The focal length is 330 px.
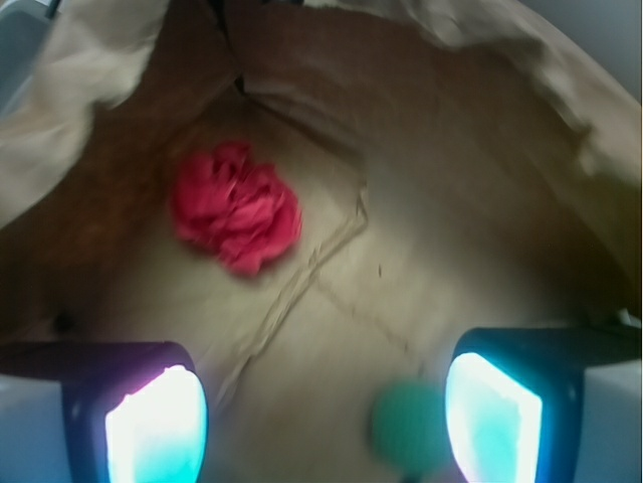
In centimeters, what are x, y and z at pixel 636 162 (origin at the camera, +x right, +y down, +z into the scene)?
(9.1, -2.3, 8.0)

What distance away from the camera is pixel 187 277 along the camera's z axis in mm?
170

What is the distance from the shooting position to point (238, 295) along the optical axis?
0.558ft

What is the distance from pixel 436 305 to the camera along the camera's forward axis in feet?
0.574

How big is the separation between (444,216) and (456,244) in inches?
0.64

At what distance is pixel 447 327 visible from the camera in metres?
0.173

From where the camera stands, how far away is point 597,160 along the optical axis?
0.276 feet

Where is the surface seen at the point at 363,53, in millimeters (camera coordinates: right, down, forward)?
(24, -80, 134)

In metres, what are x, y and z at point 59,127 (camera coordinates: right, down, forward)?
(-0.056, -0.027, 0.071)

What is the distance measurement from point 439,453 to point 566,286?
11.0cm

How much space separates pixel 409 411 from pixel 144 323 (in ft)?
0.448

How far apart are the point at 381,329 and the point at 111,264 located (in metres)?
0.145

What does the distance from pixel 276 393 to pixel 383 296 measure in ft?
0.242

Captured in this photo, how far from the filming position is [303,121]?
180mm

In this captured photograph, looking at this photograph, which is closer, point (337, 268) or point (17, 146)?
point (17, 146)

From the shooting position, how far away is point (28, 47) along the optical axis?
0.223 meters

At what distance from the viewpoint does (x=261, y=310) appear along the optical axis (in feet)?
0.555

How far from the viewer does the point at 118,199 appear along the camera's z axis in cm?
16.5

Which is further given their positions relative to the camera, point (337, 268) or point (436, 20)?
point (337, 268)

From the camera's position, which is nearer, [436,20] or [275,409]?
[436,20]

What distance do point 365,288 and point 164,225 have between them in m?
0.111
